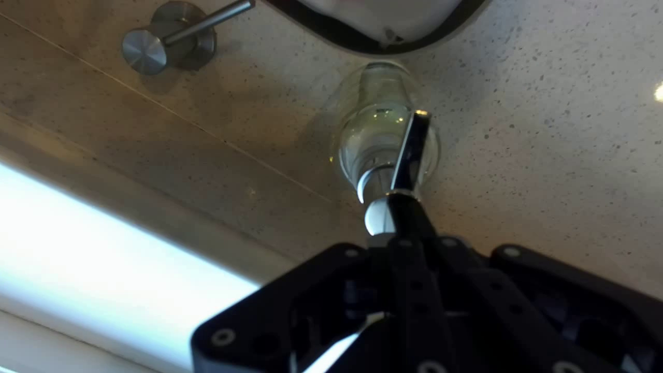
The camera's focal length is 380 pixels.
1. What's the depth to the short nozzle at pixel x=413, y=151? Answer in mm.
162 mm.
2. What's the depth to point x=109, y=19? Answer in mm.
316 mm.
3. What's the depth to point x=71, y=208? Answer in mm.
199 mm.
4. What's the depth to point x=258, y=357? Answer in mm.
86 mm.
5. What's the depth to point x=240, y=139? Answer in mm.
360 mm.
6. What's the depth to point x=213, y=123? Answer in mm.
354 mm.
